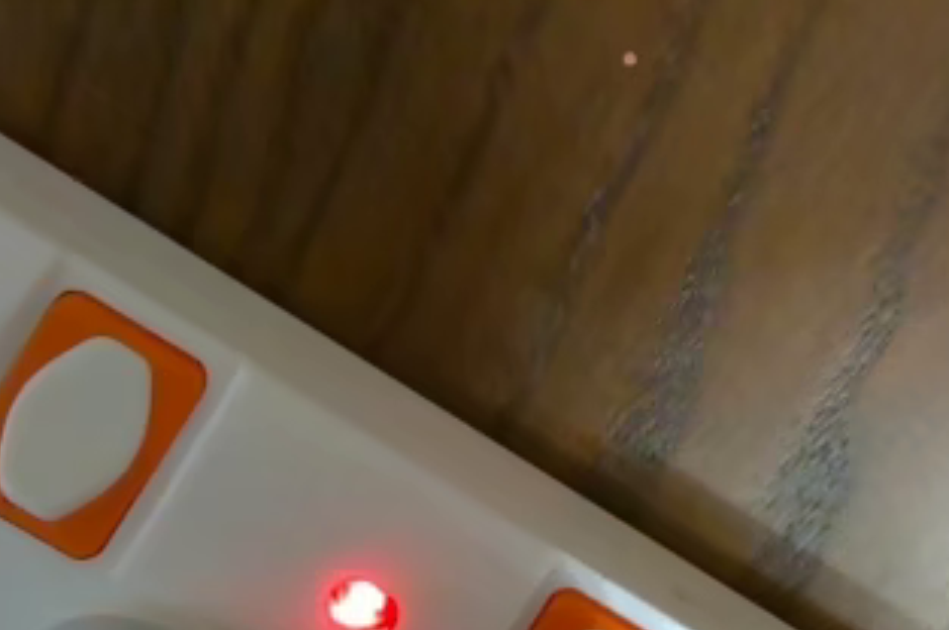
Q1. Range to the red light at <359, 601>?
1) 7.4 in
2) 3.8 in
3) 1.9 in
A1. 2) 3.8 in

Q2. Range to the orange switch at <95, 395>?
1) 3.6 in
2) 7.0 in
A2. 1) 3.6 in

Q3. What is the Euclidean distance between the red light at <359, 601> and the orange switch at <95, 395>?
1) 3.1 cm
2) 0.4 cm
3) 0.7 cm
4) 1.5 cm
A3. 1) 3.1 cm

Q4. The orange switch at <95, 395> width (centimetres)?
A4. 1.5 cm

